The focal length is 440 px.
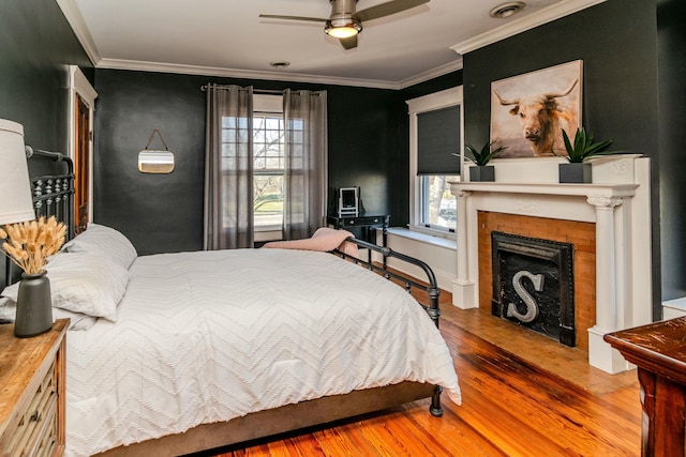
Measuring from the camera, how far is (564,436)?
218 cm

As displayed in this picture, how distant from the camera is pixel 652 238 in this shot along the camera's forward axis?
2.83 m

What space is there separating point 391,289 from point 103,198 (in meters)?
3.91

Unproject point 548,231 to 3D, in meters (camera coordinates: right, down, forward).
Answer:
(1.64, 0.03, 3.48)

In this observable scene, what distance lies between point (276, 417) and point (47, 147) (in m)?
2.24

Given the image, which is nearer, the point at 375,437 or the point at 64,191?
the point at 375,437

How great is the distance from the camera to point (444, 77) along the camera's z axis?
17.0ft

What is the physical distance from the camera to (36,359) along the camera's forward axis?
1234mm

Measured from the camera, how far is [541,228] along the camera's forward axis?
353 cm

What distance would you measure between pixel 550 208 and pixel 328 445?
2443 millimetres

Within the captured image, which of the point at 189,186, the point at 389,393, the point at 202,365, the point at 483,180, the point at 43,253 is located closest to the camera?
the point at 43,253

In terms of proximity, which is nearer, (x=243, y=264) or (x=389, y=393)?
(x=389, y=393)

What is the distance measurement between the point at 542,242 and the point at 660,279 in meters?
0.84

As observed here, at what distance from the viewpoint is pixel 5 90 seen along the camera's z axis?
6.68ft

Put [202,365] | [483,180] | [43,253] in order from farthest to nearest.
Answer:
[483,180], [202,365], [43,253]

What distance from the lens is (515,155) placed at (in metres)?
3.74

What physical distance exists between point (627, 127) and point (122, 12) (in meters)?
3.77

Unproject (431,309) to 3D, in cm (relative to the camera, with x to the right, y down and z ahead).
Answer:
(48, 44, 235)

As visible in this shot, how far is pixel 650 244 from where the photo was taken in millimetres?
2832

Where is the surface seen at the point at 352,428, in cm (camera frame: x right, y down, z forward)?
(5, 104, 226)

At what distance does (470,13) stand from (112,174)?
3.98m

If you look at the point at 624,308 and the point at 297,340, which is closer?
the point at 297,340

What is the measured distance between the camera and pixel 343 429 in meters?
2.25
